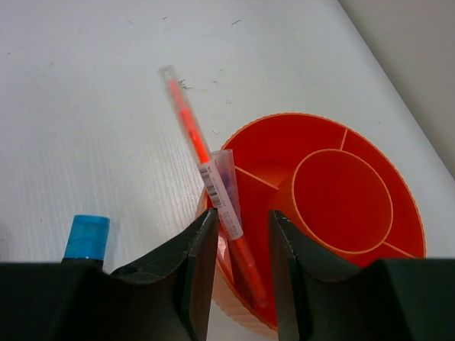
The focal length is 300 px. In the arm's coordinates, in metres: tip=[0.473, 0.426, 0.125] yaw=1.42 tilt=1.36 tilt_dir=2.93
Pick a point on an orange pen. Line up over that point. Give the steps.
Orange pen: pixel (208, 168)
Where the gripper would land: (230, 228)
Gap right in the picture ~ -0.017 m
Gap up in the picture ~ 0.025 m
Picture right, in the arm's axes = (cos(yaw), sin(yaw)) = (cos(1.42), sin(1.42)) = (0.150, 0.989)
Picture up, in the arm's axes = (-sin(yaw), cos(yaw)) = (-0.989, 0.150)
Move = gap right * picture right + gap up * picture up = -0.017 * (0.150, 0.989) + 0.025 * (-0.989, 0.150) = (-0.027, -0.013) m
New position = tip + move = (0.473, 0.426) + (-0.027, -0.013) = (0.446, 0.413) m
Length of the move = sqrt((-0.027)**2 + (-0.013)**2) = 0.030 m
Already lined up (within 0.02 m)? 0.030 >= 0.02, so no
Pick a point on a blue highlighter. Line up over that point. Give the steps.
Blue highlighter: pixel (88, 233)
Where the gripper would land: (230, 228)
Gap right in the picture ~ -0.088 m
Gap up in the picture ~ 0.012 m
Picture right, in the arm's axes = (cos(yaw), sin(yaw)) = (cos(1.42), sin(1.42)) = (0.150, 0.989)
Picture up, in the arm's axes = (-sin(yaw), cos(yaw)) = (-0.989, 0.150)
Move = gap right * picture right + gap up * picture up = -0.088 * (0.150, 0.989) + 0.012 * (-0.989, 0.150) = (-0.025, -0.085) m
New position = tip + move = (0.473, 0.426) + (-0.025, -0.085) = (0.448, 0.341) m
Length of the move = sqrt((-0.025)**2 + (-0.085)**2) = 0.089 m
Already lined up (within 0.02 m)? 0.089 >= 0.02, so no
